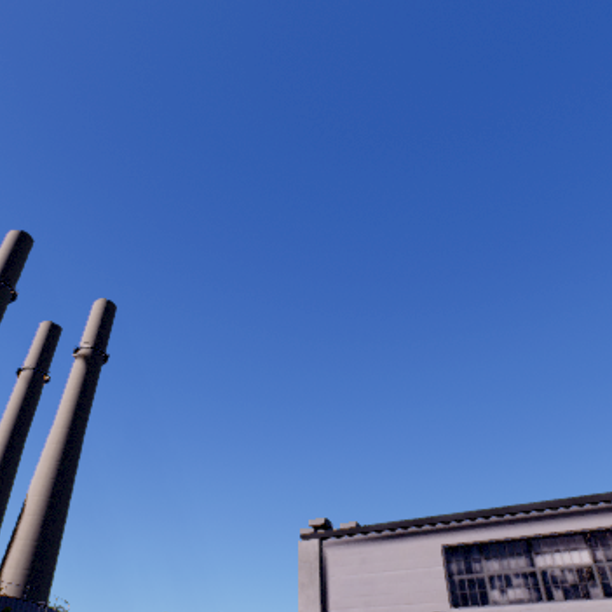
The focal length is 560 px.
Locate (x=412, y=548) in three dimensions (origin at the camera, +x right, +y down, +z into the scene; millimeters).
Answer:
(2761, 6586, 15532)

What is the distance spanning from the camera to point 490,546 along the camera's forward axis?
584 inches

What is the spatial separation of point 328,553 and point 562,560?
611 centimetres

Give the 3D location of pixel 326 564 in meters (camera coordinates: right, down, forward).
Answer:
(0.49, 7.47, 16.35)

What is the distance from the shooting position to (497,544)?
582 inches

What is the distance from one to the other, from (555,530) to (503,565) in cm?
154

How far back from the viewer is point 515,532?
14623mm

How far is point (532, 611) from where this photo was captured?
13545 millimetres

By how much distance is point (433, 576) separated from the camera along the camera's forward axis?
14.9 metres

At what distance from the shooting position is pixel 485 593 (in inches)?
563

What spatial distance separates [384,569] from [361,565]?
2.20 ft

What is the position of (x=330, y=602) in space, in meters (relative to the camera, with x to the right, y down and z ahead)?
(0.56, 8.21, 15.71)

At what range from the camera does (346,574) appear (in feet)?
52.3

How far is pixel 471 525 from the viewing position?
49.8 feet

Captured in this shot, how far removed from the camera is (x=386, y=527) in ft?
52.6
